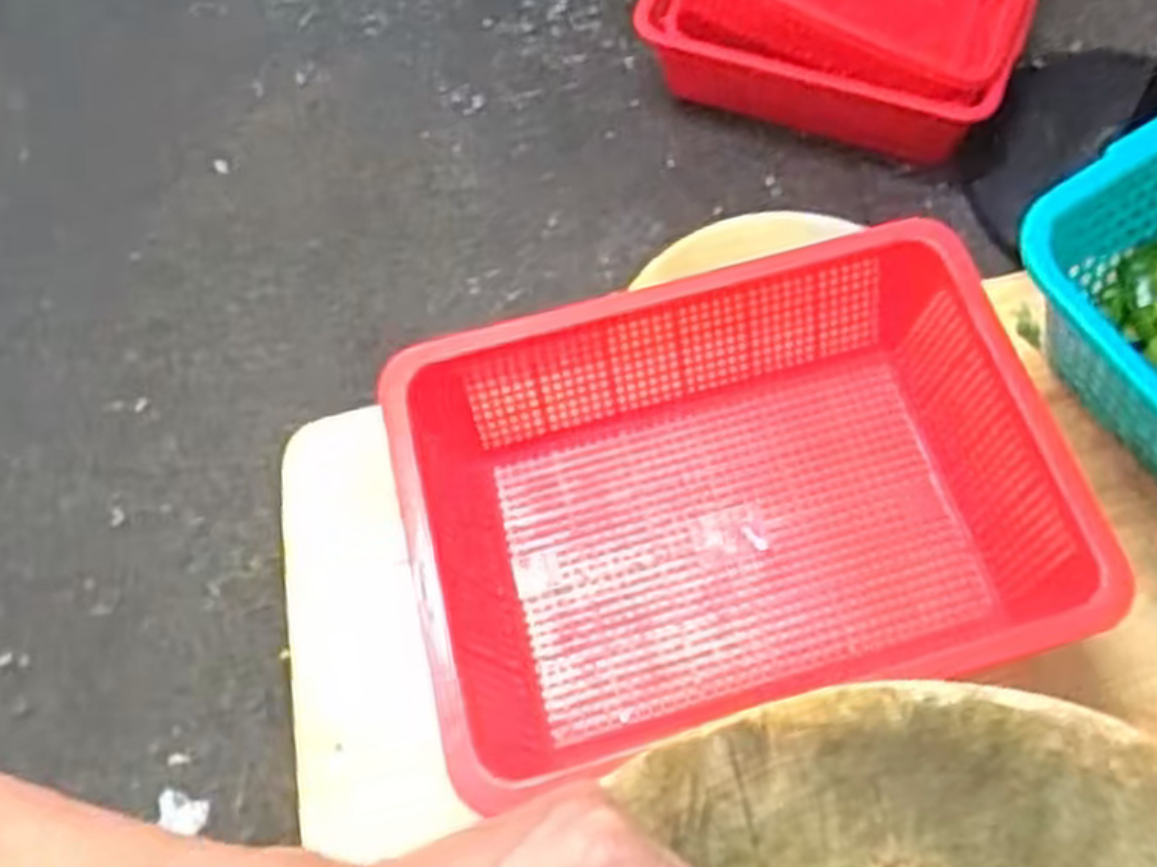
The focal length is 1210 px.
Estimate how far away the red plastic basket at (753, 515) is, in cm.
60.0
